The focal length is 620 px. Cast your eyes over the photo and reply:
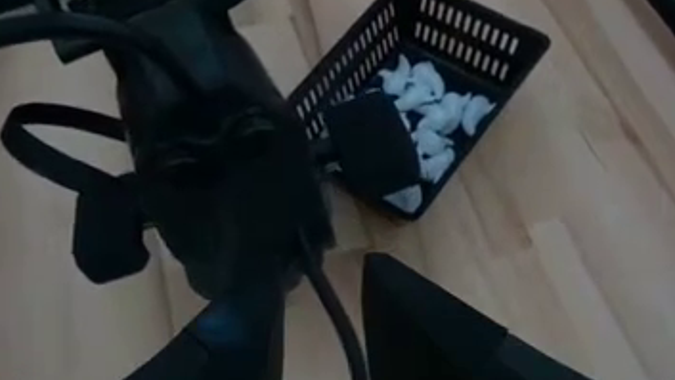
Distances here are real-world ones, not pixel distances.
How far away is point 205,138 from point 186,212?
1.16 inches

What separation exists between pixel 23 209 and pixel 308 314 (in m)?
0.223

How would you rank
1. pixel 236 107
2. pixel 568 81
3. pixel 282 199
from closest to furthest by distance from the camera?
1. pixel 236 107
2. pixel 282 199
3. pixel 568 81

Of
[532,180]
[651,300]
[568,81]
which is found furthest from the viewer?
[568,81]

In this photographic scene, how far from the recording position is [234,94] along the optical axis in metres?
0.192

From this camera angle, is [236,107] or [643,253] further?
[643,253]

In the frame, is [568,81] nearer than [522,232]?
No

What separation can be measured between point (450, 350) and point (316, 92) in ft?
1.152

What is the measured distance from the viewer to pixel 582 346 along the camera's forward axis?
1.223 ft

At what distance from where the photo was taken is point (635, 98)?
0.444 meters

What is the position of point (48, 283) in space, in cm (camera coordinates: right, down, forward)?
(-19.6, 6.4, 40.4)

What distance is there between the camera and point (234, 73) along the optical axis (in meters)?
0.197

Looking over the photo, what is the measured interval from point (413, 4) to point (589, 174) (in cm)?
16.4

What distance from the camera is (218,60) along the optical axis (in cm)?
19.6

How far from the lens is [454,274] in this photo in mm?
395

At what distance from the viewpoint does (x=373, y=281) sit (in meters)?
0.101

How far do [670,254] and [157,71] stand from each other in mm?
333

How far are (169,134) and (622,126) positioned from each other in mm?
342

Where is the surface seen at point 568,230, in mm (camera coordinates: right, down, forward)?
(141, 24, 404)

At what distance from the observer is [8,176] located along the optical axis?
0.443 meters

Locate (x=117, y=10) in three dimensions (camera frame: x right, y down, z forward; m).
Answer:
(-0.077, -0.063, 0.208)

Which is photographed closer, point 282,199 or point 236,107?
point 236,107

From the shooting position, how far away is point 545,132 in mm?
436
